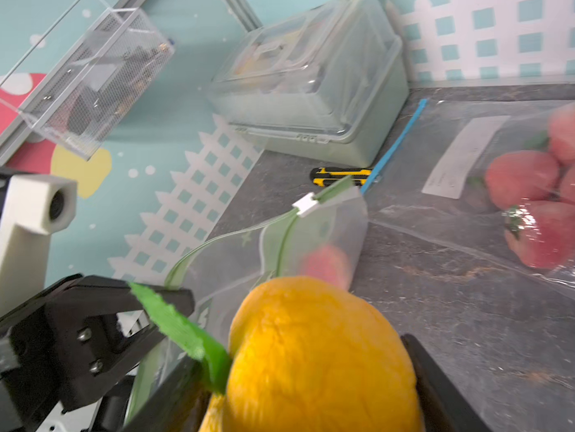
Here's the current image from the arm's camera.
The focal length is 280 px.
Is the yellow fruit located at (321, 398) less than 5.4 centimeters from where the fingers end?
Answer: Yes
